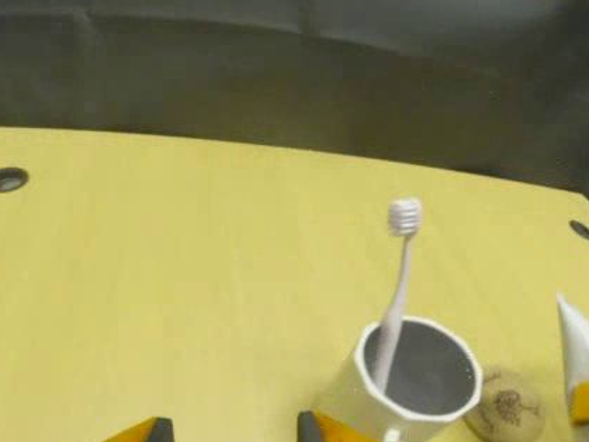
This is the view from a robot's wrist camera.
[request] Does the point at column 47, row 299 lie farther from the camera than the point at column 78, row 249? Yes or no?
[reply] no
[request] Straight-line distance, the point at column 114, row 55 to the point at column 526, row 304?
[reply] 0.649 m
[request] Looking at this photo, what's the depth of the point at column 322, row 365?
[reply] 0.353 m
